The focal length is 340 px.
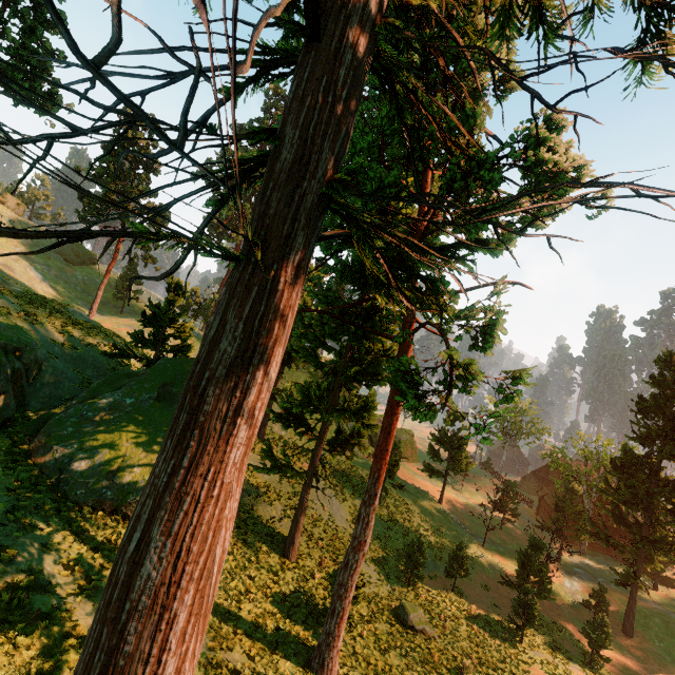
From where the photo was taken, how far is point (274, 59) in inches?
252

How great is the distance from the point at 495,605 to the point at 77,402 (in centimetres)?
3245

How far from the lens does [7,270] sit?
130 feet

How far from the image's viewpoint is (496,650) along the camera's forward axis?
19.7 meters

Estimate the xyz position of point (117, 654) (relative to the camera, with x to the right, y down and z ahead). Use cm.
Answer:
(-302, 436, 464)

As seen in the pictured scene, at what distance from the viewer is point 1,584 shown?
9.09 metres

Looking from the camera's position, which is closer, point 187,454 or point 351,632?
point 187,454

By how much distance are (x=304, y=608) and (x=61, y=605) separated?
9958 millimetres

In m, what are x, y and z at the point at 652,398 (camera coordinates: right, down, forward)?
(27.18, 5.24, 29.14)

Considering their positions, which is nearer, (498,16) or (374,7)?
(374,7)

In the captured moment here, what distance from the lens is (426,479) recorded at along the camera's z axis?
50219 millimetres

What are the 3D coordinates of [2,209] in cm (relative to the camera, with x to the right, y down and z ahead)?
(-5131, -1964, 5172)

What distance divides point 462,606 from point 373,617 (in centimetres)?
1091

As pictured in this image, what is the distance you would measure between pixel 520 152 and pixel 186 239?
852 cm

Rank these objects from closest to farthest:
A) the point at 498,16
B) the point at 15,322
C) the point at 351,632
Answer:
1. the point at 498,16
2. the point at 351,632
3. the point at 15,322

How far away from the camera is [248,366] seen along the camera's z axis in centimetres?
541

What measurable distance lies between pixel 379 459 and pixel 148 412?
1227 centimetres

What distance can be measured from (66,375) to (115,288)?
42.4m

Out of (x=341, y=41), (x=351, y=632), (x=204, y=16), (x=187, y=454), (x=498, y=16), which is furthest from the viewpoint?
(x=351, y=632)

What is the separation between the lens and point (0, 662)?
7.61m

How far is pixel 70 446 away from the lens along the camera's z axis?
14.5 meters

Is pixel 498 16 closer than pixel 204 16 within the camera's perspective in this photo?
No

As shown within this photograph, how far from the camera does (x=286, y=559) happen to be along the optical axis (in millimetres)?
18219
